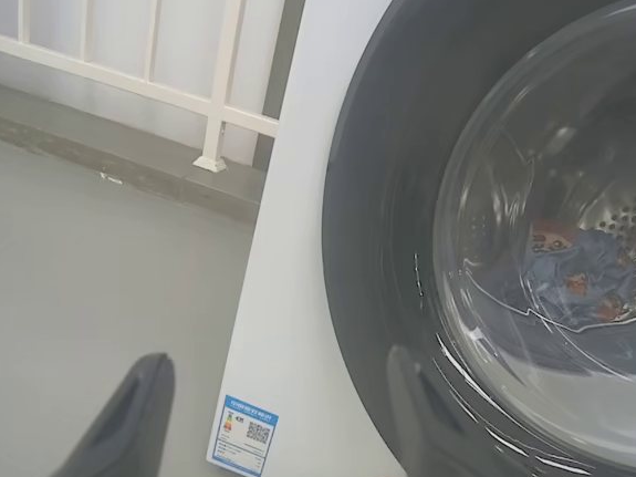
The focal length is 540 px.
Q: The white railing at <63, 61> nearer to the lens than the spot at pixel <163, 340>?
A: No
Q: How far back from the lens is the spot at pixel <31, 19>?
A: 1229 millimetres
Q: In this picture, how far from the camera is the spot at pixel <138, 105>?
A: 1322 millimetres
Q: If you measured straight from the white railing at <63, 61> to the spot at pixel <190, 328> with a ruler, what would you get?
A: 768 millimetres
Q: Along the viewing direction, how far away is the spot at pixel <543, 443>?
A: 502 millimetres
